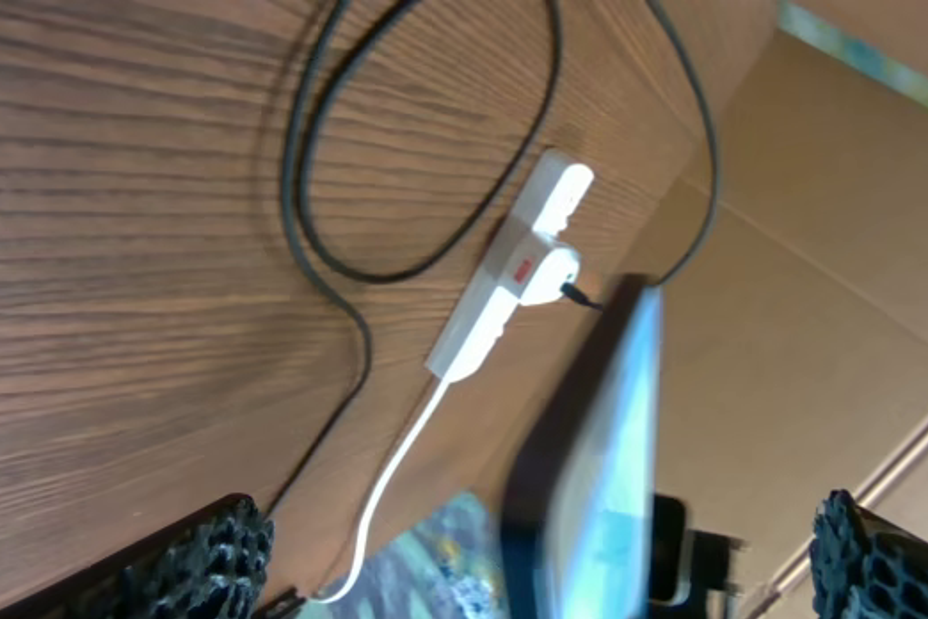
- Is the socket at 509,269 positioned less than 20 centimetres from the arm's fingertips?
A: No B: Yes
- A
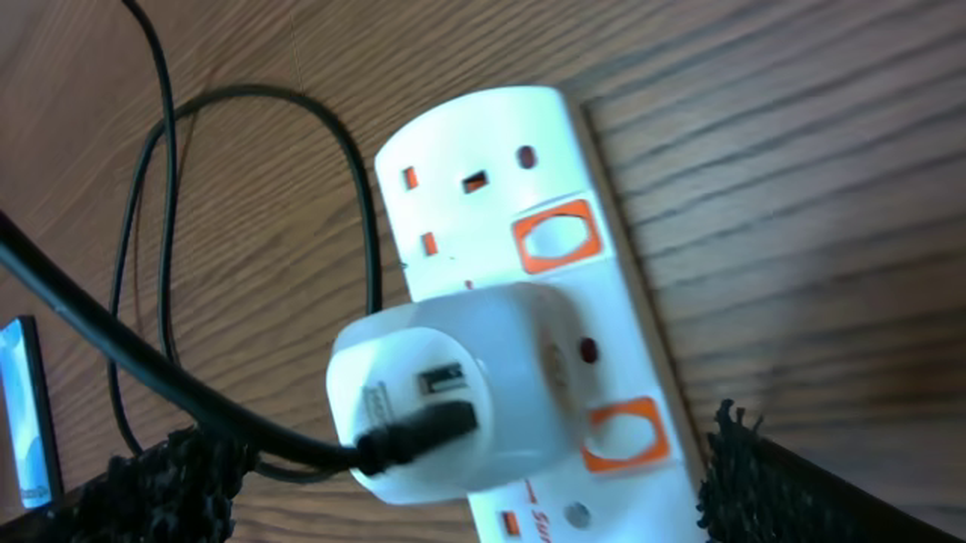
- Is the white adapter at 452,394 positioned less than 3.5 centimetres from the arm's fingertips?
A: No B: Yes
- B
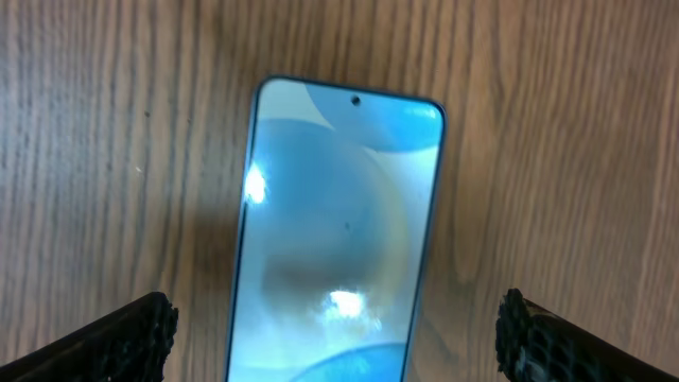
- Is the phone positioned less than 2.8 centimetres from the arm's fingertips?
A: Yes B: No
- B
